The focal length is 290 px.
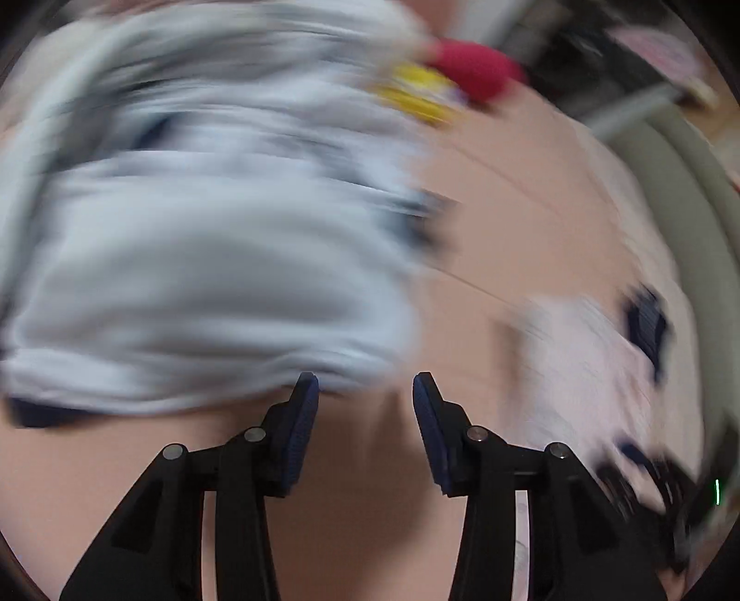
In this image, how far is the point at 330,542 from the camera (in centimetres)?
10.8

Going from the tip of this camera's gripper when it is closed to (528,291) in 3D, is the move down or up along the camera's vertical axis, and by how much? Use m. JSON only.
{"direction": "up", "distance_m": 0.047}

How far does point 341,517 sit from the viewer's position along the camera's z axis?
11.6 cm

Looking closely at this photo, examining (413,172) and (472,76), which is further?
(472,76)

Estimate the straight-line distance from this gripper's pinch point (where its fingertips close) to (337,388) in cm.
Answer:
1.7

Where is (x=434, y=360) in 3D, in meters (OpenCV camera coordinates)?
(0.042, 0.033, 0.165)

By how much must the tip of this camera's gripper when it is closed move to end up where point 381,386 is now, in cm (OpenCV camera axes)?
(0.9, 0.8, 1.7)

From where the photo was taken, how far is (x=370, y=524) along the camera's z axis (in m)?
0.119

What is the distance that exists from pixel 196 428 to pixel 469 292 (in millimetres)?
189

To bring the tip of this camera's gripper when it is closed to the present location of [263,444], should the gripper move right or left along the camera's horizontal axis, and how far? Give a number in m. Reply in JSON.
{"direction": "left", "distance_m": 0.028}

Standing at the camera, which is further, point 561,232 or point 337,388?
point 561,232

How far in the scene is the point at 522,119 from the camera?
0.443m

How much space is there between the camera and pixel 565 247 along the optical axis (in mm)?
290

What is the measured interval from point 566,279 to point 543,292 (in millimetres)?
68

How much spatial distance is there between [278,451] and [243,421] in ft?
0.203

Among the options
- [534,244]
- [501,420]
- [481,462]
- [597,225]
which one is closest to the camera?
[481,462]

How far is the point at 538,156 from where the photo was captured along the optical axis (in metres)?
0.375

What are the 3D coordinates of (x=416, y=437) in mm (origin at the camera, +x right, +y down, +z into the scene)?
(28, 73, 145)

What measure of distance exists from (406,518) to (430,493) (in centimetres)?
2.1

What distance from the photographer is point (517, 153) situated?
0.336 metres

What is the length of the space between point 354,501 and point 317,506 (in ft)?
0.065

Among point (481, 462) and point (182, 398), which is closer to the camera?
point (481, 462)

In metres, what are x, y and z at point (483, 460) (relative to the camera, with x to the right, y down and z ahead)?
(0.031, 0.040, 0.061)

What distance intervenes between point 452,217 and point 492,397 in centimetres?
14.2

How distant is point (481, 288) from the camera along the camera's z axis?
200 millimetres

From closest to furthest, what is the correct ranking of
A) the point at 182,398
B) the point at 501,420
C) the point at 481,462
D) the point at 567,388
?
1. the point at 481,462
2. the point at 182,398
3. the point at 501,420
4. the point at 567,388

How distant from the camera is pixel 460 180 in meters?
0.241
